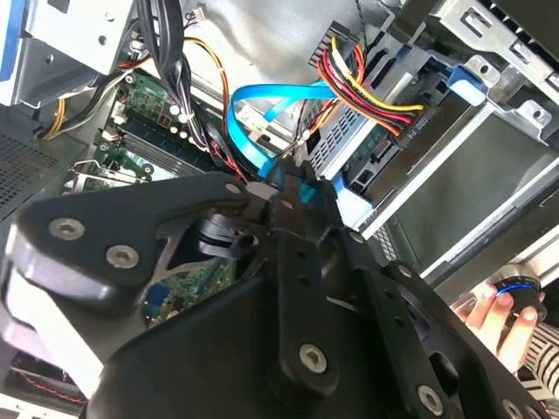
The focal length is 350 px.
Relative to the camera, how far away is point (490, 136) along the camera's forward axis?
9.08 inches

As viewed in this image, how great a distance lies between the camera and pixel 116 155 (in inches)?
12.87

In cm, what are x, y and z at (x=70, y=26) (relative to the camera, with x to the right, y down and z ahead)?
(-8.3, -7.3, 13.7)

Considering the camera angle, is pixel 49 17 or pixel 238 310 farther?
pixel 49 17

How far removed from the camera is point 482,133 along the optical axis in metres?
0.239

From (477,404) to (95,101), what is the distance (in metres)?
0.328

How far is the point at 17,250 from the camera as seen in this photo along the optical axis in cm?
6.4

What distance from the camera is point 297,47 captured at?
289mm

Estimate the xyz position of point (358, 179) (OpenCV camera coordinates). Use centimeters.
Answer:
(4.3, -1.5, 18.3)

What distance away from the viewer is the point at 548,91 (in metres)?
0.141

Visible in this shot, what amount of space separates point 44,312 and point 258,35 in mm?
274

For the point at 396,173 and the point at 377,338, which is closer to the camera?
the point at 377,338

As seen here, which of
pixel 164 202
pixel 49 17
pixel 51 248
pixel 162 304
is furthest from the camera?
pixel 162 304

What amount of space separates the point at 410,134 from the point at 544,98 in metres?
0.060

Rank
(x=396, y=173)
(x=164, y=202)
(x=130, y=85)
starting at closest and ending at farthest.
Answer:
(x=164, y=202), (x=396, y=173), (x=130, y=85)

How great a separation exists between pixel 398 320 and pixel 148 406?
0.194 ft

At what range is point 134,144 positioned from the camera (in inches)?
11.84

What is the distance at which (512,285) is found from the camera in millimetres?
402

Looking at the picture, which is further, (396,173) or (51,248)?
(396,173)

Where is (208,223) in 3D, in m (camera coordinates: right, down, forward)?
(-0.020, 0.005, 0.102)

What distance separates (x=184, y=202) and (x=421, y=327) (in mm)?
77

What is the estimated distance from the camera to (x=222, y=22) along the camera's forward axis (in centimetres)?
27.9

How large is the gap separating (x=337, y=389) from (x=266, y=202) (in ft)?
0.215
